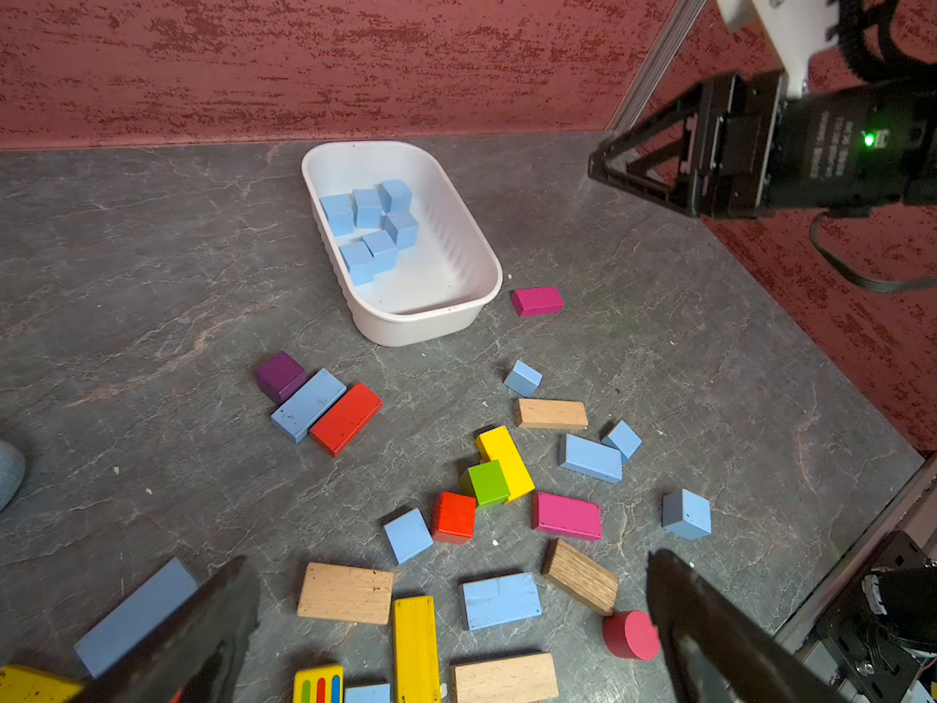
If a person looks straight into the lens, is the blue cube @ (686,508) on their left side relative to the blue block @ (295,416)?
yes

Spin the picture a full turn in its own plane. Which side of the blue cube @ (686,508) is the blue block @ (295,416) on then, left or right?
left

